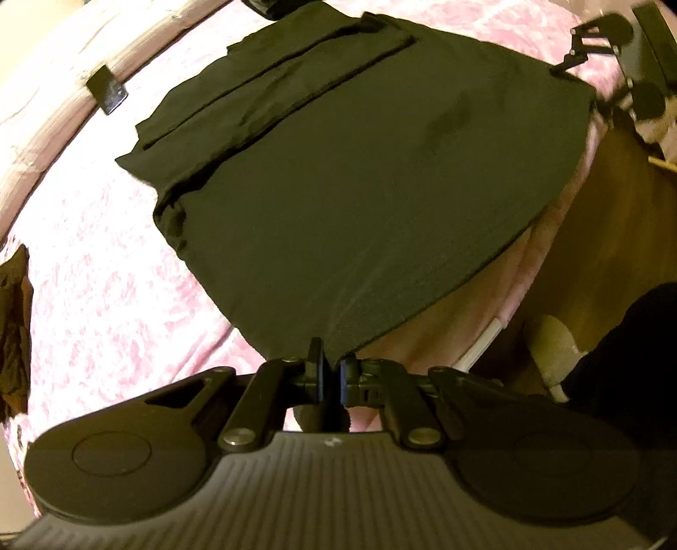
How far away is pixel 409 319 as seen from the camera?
9.09 inches

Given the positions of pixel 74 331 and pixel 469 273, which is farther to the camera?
pixel 74 331

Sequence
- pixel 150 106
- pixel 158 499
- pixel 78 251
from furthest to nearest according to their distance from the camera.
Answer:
pixel 150 106 → pixel 78 251 → pixel 158 499

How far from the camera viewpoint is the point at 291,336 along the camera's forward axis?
239 mm

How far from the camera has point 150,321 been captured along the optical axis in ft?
0.96

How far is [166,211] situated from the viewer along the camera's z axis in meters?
0.33

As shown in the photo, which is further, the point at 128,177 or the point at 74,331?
the point at 128,177

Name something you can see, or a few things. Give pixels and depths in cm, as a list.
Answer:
- dark olive garment (339, 178): 27.9 cm
- small black tag (106, 89): 51.9 cm
- pink patterned bed cover (106, 288): 33.2 cm

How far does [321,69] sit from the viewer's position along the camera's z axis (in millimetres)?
348

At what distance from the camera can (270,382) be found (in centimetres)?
9.1

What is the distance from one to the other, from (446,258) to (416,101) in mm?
179

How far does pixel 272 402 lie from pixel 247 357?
0.18 meters

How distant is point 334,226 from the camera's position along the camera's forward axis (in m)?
0.26

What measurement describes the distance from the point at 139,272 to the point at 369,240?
0.880ft

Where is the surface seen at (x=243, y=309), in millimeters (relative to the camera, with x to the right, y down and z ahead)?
(-78, 27, 260)

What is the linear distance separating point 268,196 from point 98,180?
1.287ft

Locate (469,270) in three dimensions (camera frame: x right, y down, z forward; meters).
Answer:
(0.102, -0.005, 0.223)

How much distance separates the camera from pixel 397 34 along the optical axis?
13.31 inches
